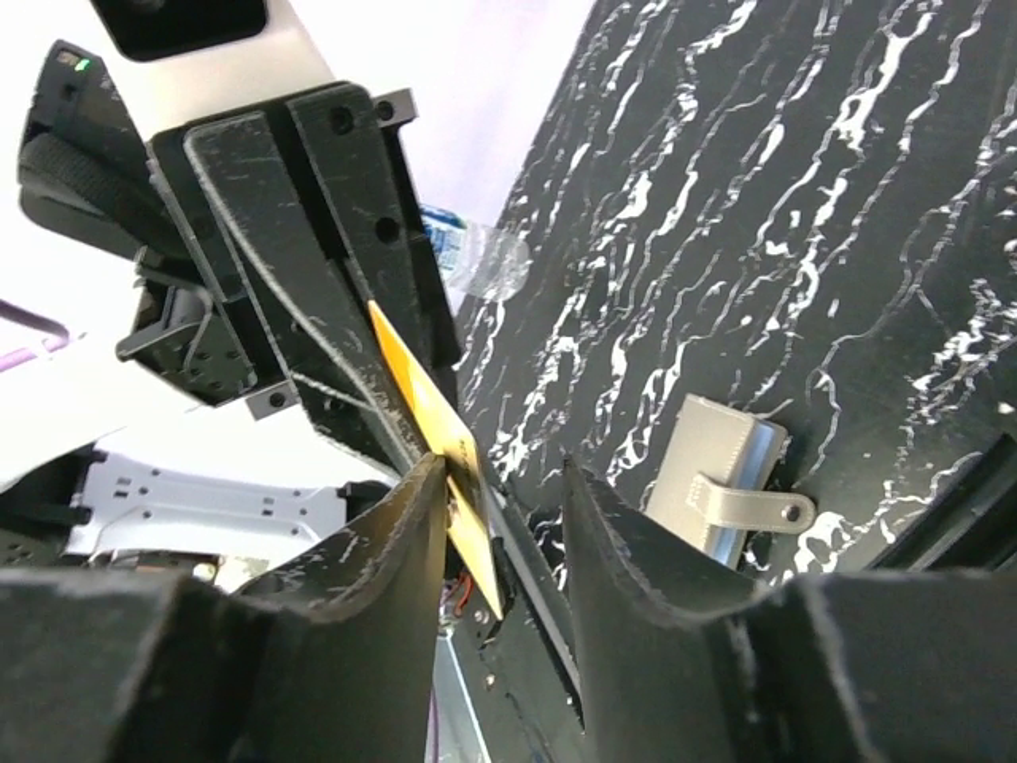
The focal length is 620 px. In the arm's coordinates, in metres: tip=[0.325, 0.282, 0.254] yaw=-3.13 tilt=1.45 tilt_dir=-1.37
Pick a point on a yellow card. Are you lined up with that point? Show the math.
Yellow card: pixel (447, 436)
Where the gripper would land if it went straight down: (931, 560)
Gap right in the picture: about -0.003 m
Gap up in the picture: about 0.006 m
Picture right, in the arm's axes = (cos(yaw), sin(yaw)) = (cos(-3.13), sin(-3.13)) = (-1.000, -0.012)
Picture up, in the arm's axes = (-sin(yaw), cos(yaw)) = (0.012, -1.000)
Move = gap right * picture right + gap up * picture up = -0.003 * (-1.000, -0.012) + 0.006 * (0.012, -1.000) = (0.003, -0.006) m
Target = tip + move = (0.325, 0.282) + (0.003, -0.006) = (0.328, 0.276) m
Length of the move = sqrt(0.003^2 + (-0.006)^2) = 0.007 m
Lined up (within 0.02 m)? 0.007 < 0.02, so yes
